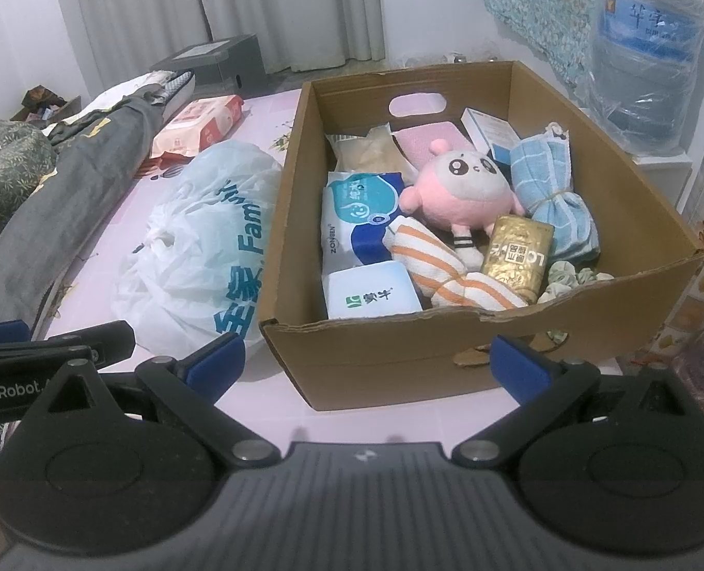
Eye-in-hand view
Prompt: what depth is the spot at 84,391 at
Response: The spot at 84,391 is at a depth of 0.072 m.

Prompt: Which is the closer of the two, the spot at 322,23 or the spot at 357,365?
Response: The spot at 322,23 and the spot at 357,365 differ in depth, and the closer of them is the spot at 357,365.

Prompt: Measure how far the spot at 489,176 and the spot at 357,365 are from each other.
Response: The straight-line distance between the spot at 489,176 and the spot at 357,365 is 0.232 m.

Prompt: Is the spot at 558,15 located more distant from the camera compared to the spot at 489,176? Reply YES or NO.
Response: YES

Prompt: Which of the spot at 456,427 and the spot at 287,1 is at the front, depth-wise?
Response: Comparing the spot at 456,427 with the spot at 287,1, the nearer to the camera is the spot at 456,427.

Prompt: Any idea how far the spot at 322,23 is from the spot at 84,391?
Response: The segment joining the spot at 322,23 and the spot at 84,391 has a length of 2.517 m.

